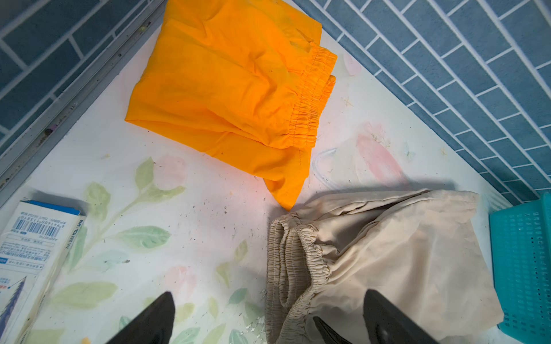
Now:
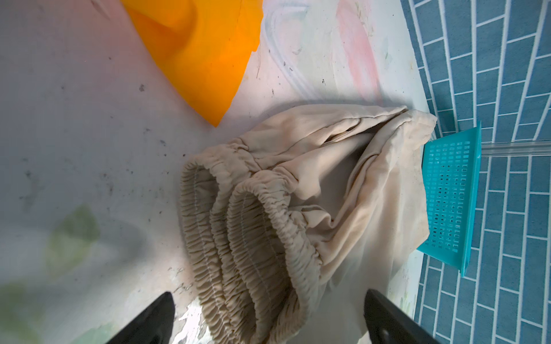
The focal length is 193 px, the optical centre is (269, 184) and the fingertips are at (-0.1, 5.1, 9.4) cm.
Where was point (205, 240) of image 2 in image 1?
[276, 256]
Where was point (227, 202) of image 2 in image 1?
[286, 238]
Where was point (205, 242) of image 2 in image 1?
[275, 257]
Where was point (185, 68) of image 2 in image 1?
[279, 192]
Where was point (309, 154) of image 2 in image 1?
[327, 219]
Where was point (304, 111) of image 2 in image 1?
[329, 199]
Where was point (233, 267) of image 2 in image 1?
[285, 270]
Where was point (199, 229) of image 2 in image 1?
[274, 250]
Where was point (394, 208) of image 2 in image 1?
[422, 267]
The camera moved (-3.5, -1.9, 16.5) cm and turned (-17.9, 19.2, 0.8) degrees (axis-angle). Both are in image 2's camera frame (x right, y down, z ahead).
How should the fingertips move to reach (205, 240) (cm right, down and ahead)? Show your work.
Match in image 1: (276, 256)
Lens distortion: small, but non-square pixels can throw off triangulation
Depth by eye ~ 12.3 cm
Right of the camera ~ -4.0 cm
Down from the camera ~ 3.3 cm
From the fingertips = (right, down, depth) - fingertips = (-4.0, 3.3, 12.3) - (-0.1, 5.1, 9.4) = (-3.9, -1.8, 2.9) cm
Would the fingertips close on that exact spot? no
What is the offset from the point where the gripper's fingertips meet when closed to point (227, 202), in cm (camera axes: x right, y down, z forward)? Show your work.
Match in image 1: (286, 238)
Lens distortion: small, but non-square pixels can throw off triangulation
Depth by eye ~ 11.0 cm
Right of the camera = (x - centre x) * depth / focal length = (227 - 269) * 11.0 / 193 = -2.4 cm
Down from the camera = (y - centre y) * depth / focal length = (202 - 184) * 11.0 / 193 = 1.0 cm
From the fingertips = (right, down, depth) - fingertips = (-2.4, 1.0, 11.0) - (-0.1, 5.1, 9.4) = (-2.3, -4.1, 1.6) cm
Would the fingertips close on that exact spot? no
